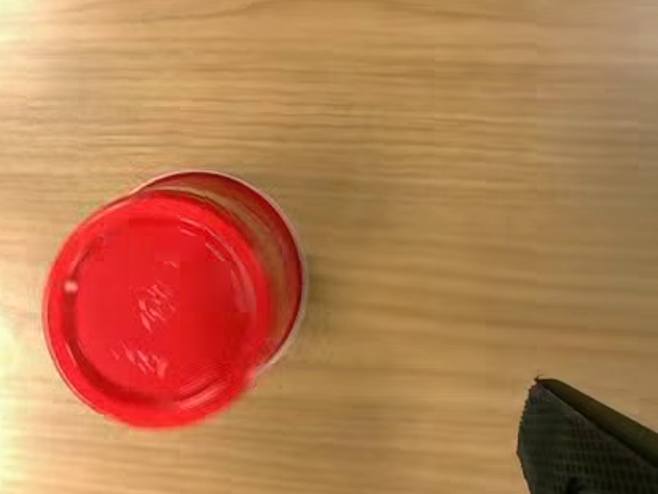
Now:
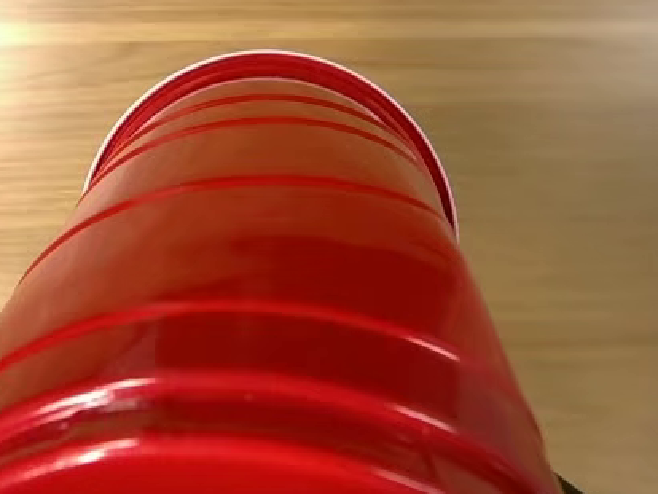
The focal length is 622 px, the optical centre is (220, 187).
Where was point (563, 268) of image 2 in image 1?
[652, 252]
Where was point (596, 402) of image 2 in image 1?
out of view
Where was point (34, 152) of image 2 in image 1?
[79, 91]
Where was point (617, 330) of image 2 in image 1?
out of view
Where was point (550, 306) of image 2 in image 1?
[635, 292]
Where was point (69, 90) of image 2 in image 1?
[120, 25]
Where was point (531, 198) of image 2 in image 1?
[623, 173]
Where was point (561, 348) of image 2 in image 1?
[643, 338]
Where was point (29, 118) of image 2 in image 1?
[75, 54]
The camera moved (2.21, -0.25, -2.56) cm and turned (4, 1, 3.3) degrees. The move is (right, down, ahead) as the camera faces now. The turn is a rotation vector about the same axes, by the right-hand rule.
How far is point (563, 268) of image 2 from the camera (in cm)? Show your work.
Match in image 1: (652, 252)
Lens distortion: too large to triangulate
Estimated depth ~ 29.3 cm
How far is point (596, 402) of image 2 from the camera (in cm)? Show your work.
Match in image 1: out of view, so can't triangulate
Estimated depth ~ 28.4 cm
